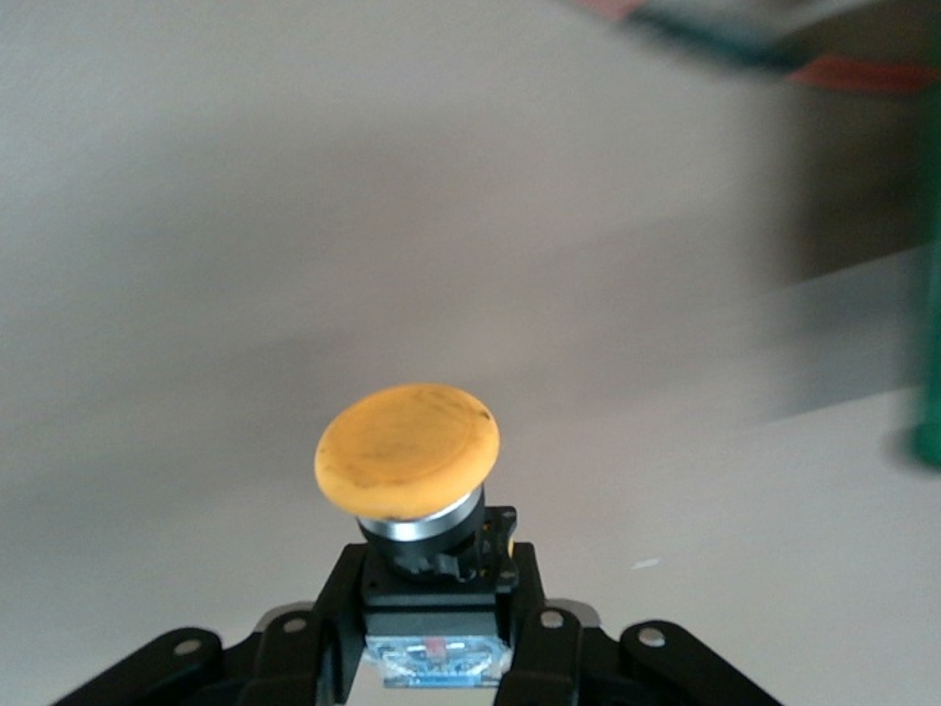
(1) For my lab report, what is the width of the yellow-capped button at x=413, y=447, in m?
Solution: 0.037 metres
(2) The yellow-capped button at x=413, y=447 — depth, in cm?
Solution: 11.5 centimetres
